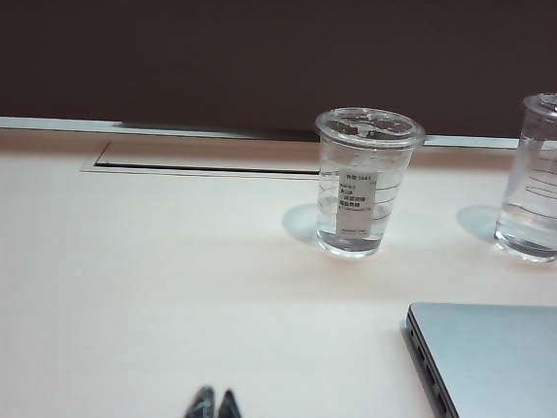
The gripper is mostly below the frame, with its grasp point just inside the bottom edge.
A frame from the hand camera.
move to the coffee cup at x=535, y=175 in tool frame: right 26.4 cm / down 7.8 cm / forward 32.8 cm
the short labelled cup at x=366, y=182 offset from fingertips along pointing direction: 30.1 cm
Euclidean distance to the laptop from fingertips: 25.9 cm
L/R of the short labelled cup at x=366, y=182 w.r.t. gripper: right
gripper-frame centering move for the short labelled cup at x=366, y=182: right 10.1 cm / down 7.3 cm
